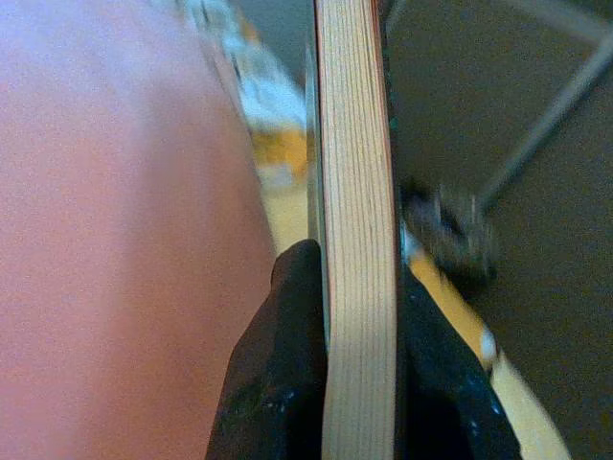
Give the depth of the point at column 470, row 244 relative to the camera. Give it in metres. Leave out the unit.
0.960

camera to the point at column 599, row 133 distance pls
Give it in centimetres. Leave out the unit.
86.9

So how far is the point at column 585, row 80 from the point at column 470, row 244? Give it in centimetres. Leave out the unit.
43.6

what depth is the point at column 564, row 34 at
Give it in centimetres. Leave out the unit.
87.8

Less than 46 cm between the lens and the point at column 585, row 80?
no

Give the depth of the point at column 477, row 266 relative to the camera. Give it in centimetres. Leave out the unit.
92.9

